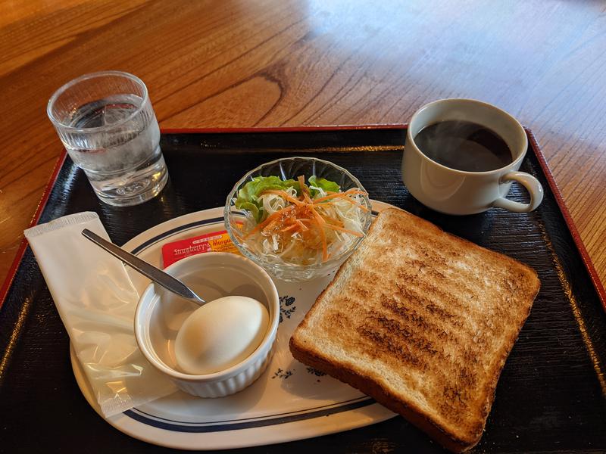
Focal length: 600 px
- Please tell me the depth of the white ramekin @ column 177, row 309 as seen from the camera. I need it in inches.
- Approximately 15.2 in.
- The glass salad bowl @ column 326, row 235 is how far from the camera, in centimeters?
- Approximately 39.7 cm.
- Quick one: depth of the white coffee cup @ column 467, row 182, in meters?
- Approximately 0.407 m.
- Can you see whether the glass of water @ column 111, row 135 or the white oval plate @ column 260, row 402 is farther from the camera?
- The glass of water.
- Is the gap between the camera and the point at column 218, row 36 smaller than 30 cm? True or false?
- False.
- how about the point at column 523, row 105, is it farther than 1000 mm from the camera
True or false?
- False.
